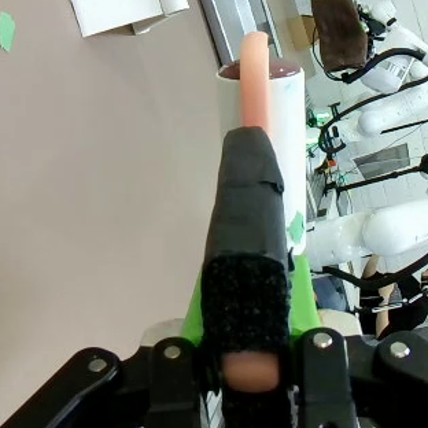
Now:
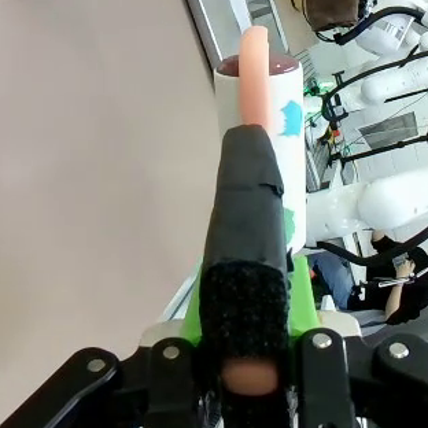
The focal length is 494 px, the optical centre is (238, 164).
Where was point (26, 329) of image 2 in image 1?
[107, 336]
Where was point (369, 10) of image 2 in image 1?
[374, 51]
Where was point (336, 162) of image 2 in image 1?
[332, 191]
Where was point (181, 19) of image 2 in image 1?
[211, 60]
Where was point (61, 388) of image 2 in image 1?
on the gripper
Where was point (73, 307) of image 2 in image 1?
[140, 318]
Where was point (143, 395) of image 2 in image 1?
on the gripper
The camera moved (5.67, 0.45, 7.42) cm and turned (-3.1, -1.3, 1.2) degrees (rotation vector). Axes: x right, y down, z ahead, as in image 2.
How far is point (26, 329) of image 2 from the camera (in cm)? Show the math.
Same point in image 1: (107, 336)
Lens distortion: too large to triangulate
Estimated depth ~ 32.7 cm
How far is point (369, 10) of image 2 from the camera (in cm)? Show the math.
Same point in image 1: (374, 51)
Lens distortion: too large to triangulate
Estimated depth ~ 109.0 cm
